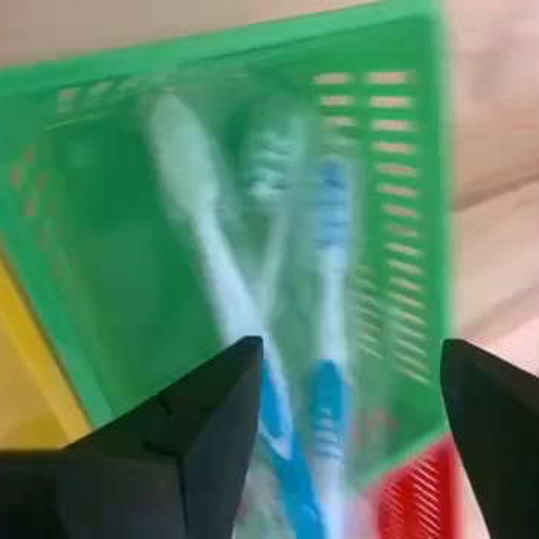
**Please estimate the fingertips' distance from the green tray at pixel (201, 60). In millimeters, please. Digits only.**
72

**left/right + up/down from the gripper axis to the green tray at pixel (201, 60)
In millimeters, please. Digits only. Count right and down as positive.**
(-34, -62)

